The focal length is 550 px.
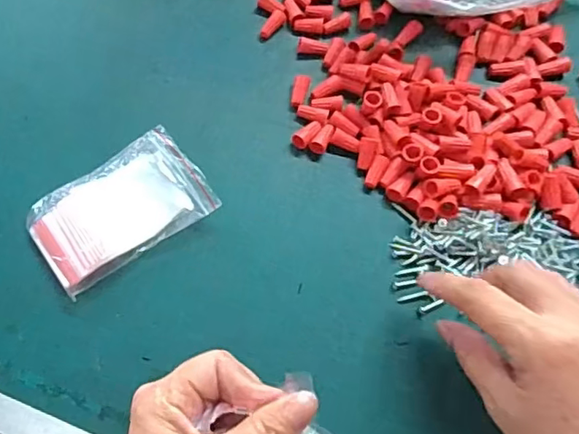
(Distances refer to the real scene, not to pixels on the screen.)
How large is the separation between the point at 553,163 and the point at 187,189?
0.817 ft

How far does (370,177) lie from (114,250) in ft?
0.596

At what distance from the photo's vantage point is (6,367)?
0.317 m

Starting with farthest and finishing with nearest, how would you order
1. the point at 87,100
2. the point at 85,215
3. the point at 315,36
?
1. the point at 315,36
2. the point at 87,100
3. the point at 85,215

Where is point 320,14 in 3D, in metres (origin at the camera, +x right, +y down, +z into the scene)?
(0.020, -0.159, 0.439)

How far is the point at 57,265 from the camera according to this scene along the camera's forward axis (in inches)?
13.21

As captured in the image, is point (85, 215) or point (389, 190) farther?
point (389, 190)

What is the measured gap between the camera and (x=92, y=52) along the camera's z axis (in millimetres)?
400

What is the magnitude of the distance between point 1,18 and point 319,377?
356 mm

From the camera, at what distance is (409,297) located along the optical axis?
0.380m

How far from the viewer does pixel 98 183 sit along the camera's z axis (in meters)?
0.349

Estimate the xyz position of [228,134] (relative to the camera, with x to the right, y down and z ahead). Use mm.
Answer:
(-46, -61, 399)

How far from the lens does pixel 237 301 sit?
1.176 feet

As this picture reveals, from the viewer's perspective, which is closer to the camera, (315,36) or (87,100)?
(87,100)

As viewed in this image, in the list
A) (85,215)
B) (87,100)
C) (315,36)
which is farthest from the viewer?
(315,36)

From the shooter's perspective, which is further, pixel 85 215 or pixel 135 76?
pixel 135 76

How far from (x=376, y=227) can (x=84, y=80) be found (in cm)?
23.8

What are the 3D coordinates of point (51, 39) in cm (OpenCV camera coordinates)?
(-18.8, -14.2, 39.6)

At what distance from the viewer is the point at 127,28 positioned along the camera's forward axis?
0.413 meters

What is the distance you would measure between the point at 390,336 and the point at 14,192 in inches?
10.35

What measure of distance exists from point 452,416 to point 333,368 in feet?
0.230

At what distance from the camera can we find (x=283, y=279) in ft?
1.210

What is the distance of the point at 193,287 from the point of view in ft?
1.160
